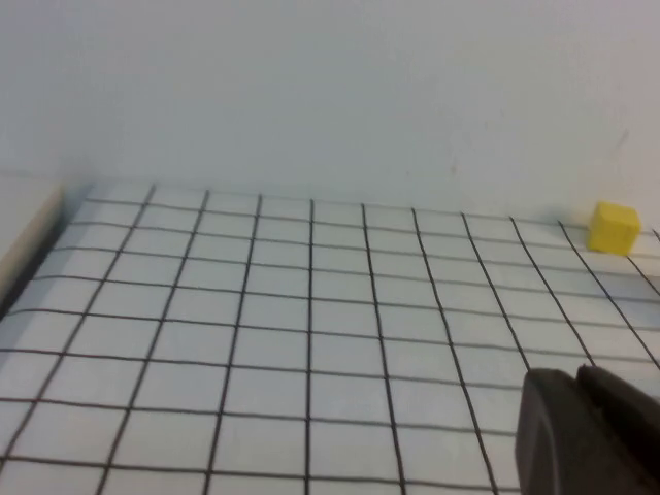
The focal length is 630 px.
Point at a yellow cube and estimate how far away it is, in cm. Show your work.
Position in the image: (615, 226)
Opposite edges: (610, 252), (619, 205)
Span in the image = √((619 − 610)² + (252 − 205)²) = 48 px
Physical span ≈ 4.5 cm
Distance from the camera = focal length × physical span ÷ span in the image = 630 × 4.5 ÷ 48 = 59.1 cm
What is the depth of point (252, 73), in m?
0.552
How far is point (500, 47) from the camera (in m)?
0.544
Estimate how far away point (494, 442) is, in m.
0.372
